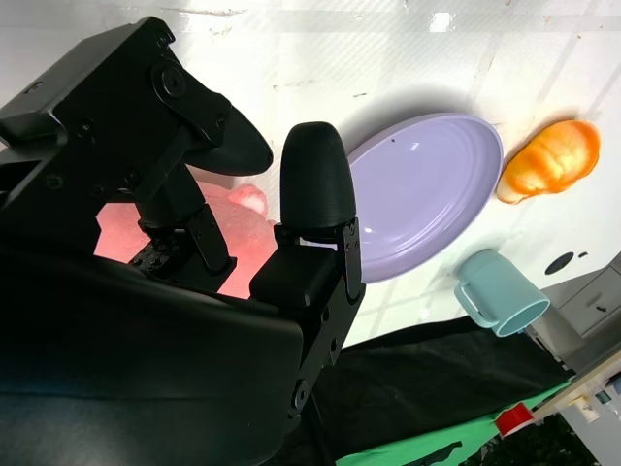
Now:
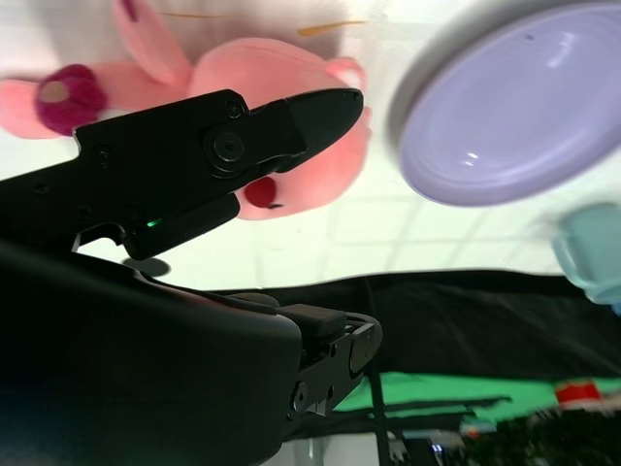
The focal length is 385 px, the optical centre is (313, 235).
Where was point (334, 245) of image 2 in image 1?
hidden
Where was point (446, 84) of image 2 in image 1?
hidden
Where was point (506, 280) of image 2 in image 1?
[424, 328]
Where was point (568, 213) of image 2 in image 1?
[460, 264]
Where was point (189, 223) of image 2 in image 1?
on the gripper
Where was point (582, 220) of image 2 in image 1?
[472, 268]
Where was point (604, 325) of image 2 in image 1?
[513, 347]
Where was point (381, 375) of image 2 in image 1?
[337, 462]
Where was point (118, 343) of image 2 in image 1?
on the gripper
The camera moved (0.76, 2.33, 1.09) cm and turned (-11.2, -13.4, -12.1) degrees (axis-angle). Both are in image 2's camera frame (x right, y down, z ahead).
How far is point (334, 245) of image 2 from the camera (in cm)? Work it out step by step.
In image 1: hidden, so can't triangulate
Depth by eye ≈ 48.0 cm
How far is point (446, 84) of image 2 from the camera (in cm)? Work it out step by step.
In image 1: hidden, so can't triangulate
Depth by eye ≈ 27.6 cm
